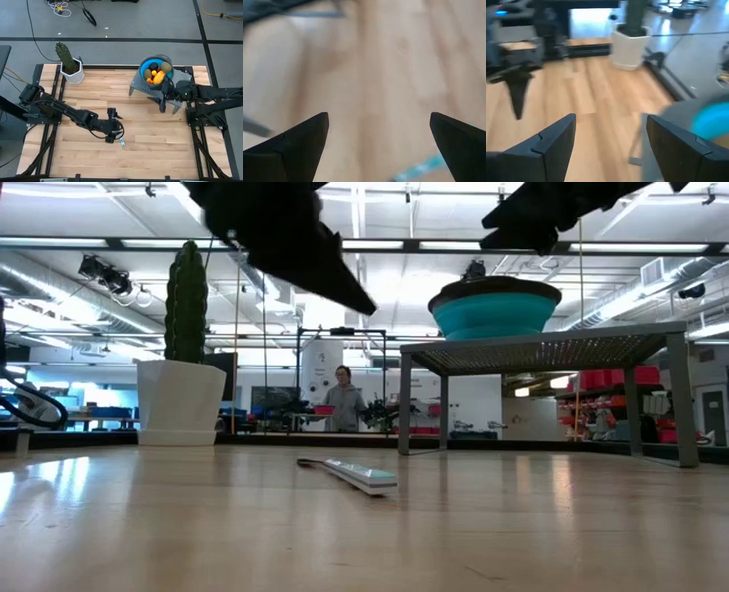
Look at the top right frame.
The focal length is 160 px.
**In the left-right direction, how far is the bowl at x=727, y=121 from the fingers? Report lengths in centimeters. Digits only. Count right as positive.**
14.5

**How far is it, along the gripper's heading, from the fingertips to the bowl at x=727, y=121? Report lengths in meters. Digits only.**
0.076

